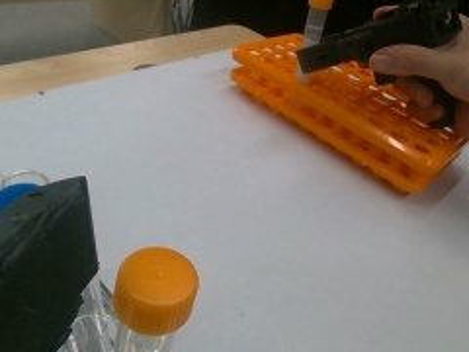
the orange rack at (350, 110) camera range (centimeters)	39.5
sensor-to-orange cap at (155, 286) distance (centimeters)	10.3
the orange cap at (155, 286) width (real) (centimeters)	2.0
